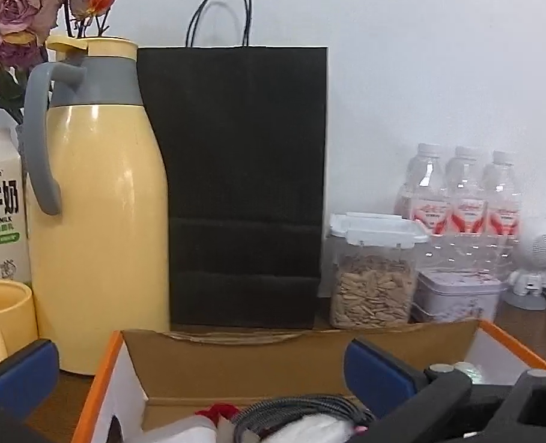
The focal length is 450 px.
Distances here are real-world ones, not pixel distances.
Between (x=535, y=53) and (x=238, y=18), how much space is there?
47.7cm

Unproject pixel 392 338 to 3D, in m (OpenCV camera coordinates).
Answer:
(0.104, 0.098, 0.365)

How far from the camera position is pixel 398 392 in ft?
0.354

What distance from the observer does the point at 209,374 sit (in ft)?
1.130

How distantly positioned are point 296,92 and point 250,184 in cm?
11.6

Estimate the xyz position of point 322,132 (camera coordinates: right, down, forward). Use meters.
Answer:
(0.056, -0.098, 0.488)

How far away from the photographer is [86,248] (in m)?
0.358

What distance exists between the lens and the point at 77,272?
14.15 inches

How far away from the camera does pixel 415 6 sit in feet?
1.908

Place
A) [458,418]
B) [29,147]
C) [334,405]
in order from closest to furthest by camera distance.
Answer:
[458,418]
[334,405]
[29,147]

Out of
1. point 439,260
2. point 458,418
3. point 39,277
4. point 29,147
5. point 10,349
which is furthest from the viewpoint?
point 439,260

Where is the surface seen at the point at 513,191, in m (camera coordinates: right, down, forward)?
(0.361, -0.046, 0.598)

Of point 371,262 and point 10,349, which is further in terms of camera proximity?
point 371,262

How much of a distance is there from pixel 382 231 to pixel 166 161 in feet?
0.846

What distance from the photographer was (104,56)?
35.8 cm

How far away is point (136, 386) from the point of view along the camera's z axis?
0.323m

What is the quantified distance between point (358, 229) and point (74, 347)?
323mm

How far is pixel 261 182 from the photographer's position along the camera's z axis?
0.503m

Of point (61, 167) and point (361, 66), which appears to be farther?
point (361, 66)

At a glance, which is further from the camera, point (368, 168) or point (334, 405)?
point (368, 168)

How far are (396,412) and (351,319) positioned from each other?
45.2 centimetres

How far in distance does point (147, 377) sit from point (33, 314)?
0.132m

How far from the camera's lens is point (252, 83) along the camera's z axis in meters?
0.486
